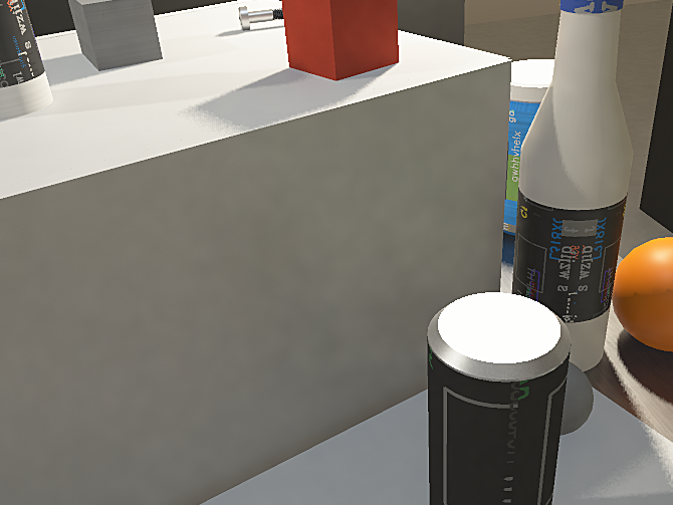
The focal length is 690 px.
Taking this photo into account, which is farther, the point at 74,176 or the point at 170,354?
the point at 170,354

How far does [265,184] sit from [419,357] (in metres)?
0.16

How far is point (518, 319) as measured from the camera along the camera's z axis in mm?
261

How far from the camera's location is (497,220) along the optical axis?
1.321 ft

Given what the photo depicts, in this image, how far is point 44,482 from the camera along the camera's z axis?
0.31 m

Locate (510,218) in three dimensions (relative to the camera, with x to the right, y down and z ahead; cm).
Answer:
(14.6, -2.8, 57.8)

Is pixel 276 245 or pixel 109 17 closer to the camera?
pixel 276 245

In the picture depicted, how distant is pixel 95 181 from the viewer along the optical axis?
269 mm

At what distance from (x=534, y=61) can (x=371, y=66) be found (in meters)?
0.26

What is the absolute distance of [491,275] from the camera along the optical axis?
1.376ft

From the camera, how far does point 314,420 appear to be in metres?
0.39

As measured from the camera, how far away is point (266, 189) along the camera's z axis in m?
0.31

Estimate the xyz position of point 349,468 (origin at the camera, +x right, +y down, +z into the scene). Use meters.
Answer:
(0.007, 0.119, 0.379)

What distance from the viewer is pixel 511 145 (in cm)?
54.8

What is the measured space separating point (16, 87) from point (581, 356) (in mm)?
349

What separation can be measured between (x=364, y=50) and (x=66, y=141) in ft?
0.50

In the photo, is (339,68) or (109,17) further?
(109,17)
